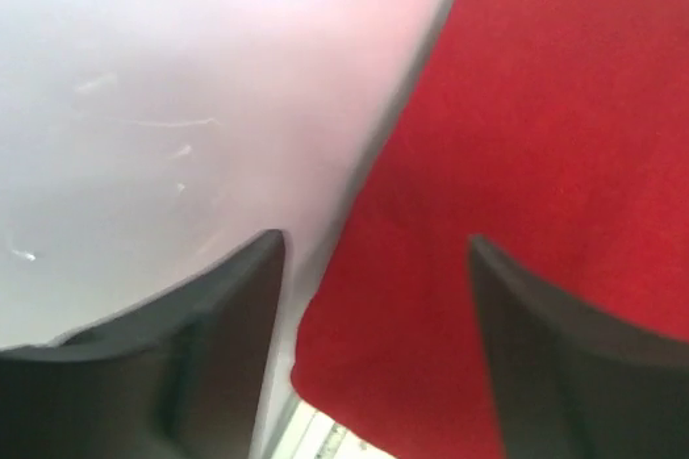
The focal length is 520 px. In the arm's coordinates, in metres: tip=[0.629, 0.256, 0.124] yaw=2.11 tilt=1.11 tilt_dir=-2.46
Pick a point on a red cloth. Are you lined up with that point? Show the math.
Red cloth: pixel (608, 124)
Spot straight below the gripper: (424, 259)
Error right in the picture ≈ 0.077 m
Error up in the picture ≈ 0.052 m
Picture right, in the arm's axes = (cos(yaw), sin(yaw)) = (cos(2.11), sin(2.11)) = (-0.513, 0.858)
Picture up, in the arm's axes = (-sin(yaw), cos(yaw)) = (-0.858, -0.513)
Move = error right × picture right + error up × picture up = 0.077 × (-0.513, 0.858) + 0.052 × (-0.858, -0.513) = (-0.084, 0.039) m
New position = tip + move = (0.629, 0.256) + (-0.084, 0.039) = (0.545, 0.295) m
Length of the move = √((-0.084)² + 0.039²) = 0.093 m
Lined up (within 0.02 m)? 0.093 ≥ 0.02, so no
